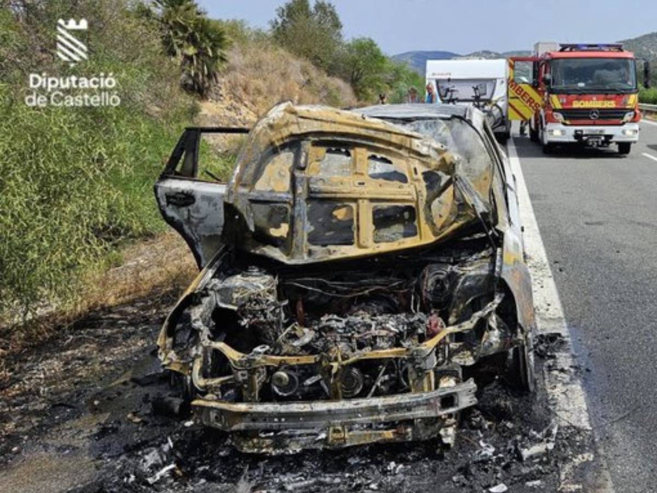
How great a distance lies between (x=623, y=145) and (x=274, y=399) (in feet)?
51.4

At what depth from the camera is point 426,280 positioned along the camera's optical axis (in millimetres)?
4688

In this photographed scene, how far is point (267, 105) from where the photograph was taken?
2814cm

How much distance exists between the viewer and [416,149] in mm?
4828

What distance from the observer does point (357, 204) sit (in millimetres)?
4926

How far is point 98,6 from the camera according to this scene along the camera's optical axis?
14391 millimetres

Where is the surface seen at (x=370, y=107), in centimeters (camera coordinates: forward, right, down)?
(736, 43, -139)

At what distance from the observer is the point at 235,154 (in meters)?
15.9

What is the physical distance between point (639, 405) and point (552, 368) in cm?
69

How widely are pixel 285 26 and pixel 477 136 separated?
33.4m

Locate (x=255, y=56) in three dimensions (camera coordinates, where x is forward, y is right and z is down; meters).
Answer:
(29.92, -2.96, -7.73)

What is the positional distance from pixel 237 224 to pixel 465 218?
147 centimetres

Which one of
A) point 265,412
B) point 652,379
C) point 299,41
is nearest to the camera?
point 265,412

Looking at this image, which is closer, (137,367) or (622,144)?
(137,367)

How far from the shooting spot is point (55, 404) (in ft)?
16.2

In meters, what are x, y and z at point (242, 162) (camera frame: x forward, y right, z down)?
(4.82, -0.57, -0.55)

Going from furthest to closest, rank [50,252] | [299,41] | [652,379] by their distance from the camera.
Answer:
[299,41]
[50,252]
[652,379]

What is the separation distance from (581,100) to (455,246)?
1335 centimetres

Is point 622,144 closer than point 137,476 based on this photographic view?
No

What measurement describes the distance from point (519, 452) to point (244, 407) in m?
1.44

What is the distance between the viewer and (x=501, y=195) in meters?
5.48

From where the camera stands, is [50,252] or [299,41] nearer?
[50,252]

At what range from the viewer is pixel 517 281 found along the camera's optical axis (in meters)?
4.37
